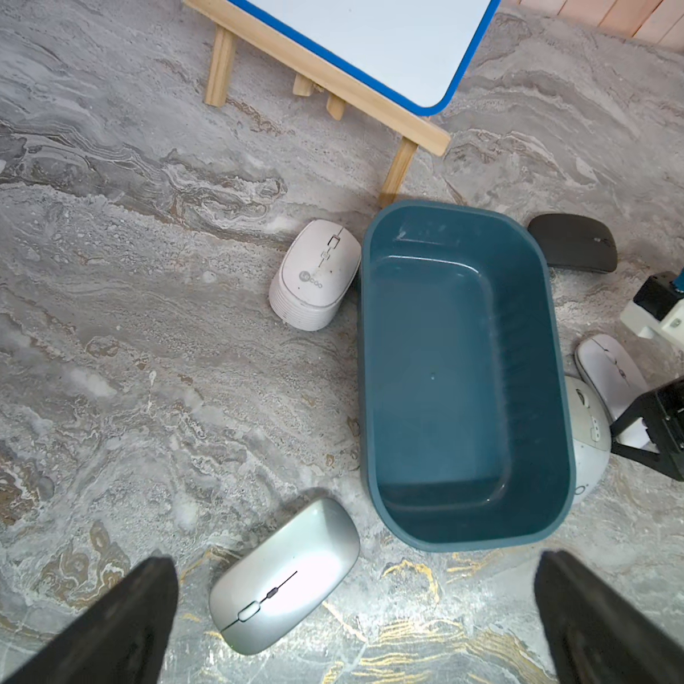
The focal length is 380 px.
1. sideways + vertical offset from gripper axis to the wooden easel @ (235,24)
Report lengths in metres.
left 0.089 m; up 0.158 m
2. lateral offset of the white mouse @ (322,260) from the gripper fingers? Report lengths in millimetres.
left 29 mm
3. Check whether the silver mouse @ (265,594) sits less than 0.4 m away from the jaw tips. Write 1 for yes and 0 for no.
1
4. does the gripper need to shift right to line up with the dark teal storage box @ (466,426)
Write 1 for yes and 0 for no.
1
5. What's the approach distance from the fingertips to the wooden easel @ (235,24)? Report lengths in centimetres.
28.4 cm
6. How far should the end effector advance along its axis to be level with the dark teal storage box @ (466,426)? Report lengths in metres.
0.209 m
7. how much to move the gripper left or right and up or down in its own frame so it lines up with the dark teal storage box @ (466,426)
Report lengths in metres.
right 0.095 m; down 0.123 m
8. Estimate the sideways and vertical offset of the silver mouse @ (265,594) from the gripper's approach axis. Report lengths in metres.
left 0.063 m; down 0.168 m
